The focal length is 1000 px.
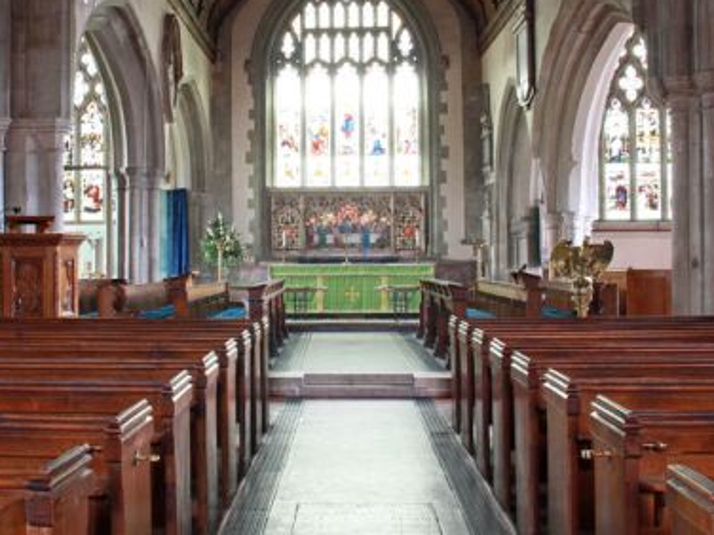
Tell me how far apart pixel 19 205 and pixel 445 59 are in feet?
35.3

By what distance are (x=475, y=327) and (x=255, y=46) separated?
13.5m

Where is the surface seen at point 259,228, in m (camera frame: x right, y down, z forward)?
(-1.73, -0.69, 17.62)

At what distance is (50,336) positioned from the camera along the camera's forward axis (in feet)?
14.4

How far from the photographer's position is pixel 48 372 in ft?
10.4

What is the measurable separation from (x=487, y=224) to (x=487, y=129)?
1629 millimetres

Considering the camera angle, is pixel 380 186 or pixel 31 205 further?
pixel 380 186

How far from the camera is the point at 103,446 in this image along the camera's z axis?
2.19 m

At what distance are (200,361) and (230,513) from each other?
89 centimetres

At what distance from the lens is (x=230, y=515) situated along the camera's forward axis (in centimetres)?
405

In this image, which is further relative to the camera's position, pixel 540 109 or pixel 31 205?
pixel 540 109

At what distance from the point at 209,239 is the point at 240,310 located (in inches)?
167

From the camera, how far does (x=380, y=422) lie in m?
6.33

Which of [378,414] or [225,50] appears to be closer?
[378,414]

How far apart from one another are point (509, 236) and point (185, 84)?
5686 mm

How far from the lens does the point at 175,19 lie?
13.6 metres

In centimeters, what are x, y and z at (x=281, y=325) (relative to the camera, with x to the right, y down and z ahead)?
(-85, 65, 1128)

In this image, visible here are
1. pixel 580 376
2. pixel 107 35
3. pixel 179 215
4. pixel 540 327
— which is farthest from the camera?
pixel 179 215

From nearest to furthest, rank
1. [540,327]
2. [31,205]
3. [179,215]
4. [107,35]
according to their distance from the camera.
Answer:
[540,327] < [31,205] < [107,35] < [179,215]

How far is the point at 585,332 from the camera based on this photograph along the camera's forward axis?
467 centimetres

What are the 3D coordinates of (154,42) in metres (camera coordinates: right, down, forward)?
(-2.57, -2.86, 12.54)

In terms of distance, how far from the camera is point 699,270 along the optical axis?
27.4 feet

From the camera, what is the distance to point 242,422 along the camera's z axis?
194 inches
